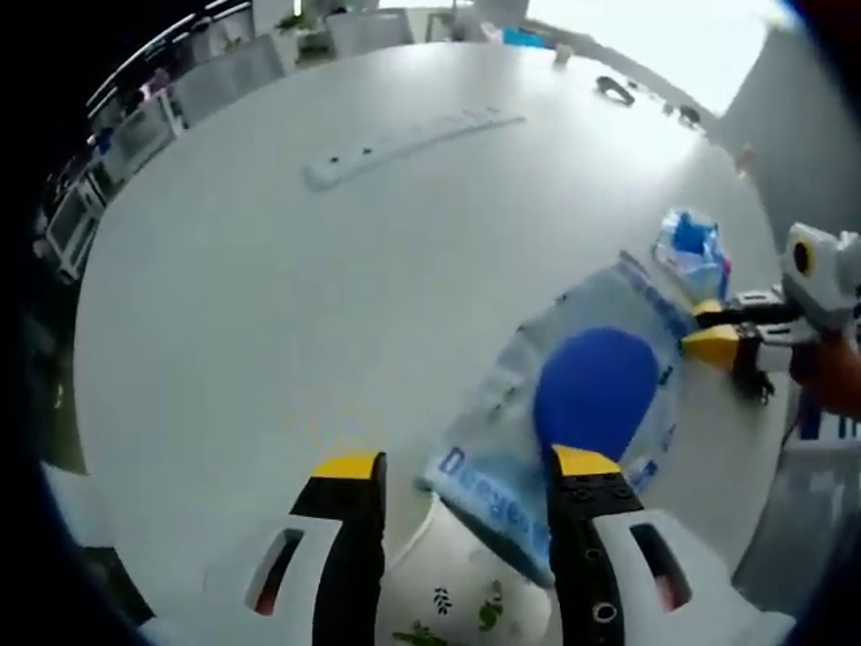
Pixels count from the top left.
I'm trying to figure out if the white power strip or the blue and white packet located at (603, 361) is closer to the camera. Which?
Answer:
The blue and white packet.
